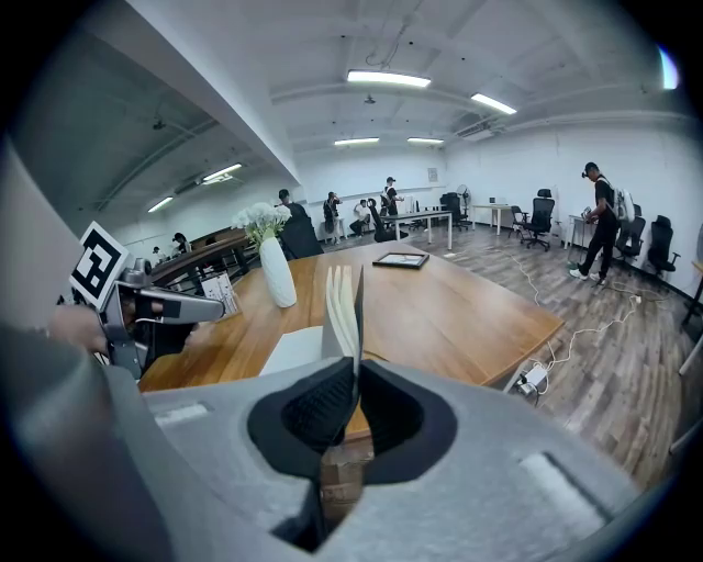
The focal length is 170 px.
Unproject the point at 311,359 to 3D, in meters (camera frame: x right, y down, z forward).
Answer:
(-0.080, 0.150, 0.275)

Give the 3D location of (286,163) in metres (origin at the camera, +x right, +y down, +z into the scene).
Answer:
(-1.535, -2.492, 3.080)

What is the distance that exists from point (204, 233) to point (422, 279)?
680.8 cm

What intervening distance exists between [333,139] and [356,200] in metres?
2.047

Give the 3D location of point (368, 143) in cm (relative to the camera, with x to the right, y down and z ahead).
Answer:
(41.2, -438.2, 460.4)

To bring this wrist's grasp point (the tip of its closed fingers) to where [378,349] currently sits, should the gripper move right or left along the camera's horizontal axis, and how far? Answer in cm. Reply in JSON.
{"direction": "right", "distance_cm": 4.8}

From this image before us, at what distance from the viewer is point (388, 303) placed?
0.420 metres

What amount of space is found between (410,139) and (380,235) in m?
4.002

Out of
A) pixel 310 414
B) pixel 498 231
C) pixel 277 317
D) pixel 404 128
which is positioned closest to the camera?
pixel 310 414

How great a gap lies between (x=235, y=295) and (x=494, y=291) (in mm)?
777

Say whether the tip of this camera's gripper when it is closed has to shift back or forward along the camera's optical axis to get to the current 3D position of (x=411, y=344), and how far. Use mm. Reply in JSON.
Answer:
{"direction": "forward", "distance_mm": 176}

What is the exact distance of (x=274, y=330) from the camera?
14.75 inches

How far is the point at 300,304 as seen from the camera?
48.5cm

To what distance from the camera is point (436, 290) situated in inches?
17.16

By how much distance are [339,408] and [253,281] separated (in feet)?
2.826

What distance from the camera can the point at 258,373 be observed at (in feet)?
0.836

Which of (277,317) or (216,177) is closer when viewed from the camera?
(277,317)

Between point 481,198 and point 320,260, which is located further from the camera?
point 481,198

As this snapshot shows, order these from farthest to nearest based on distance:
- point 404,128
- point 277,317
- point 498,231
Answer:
point 404,128, point 498,231, point 277,317

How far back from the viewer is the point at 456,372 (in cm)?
20.8

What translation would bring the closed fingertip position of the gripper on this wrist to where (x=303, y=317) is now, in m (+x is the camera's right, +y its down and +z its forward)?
(-0.130, 0.056, 0.310)

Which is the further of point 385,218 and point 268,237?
point 385,218

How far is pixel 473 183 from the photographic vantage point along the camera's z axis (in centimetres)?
435.3

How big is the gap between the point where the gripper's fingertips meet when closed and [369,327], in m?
0.248

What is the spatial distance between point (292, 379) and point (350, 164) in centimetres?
606.9

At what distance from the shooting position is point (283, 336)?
0.351 meters

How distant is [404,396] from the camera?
63mm
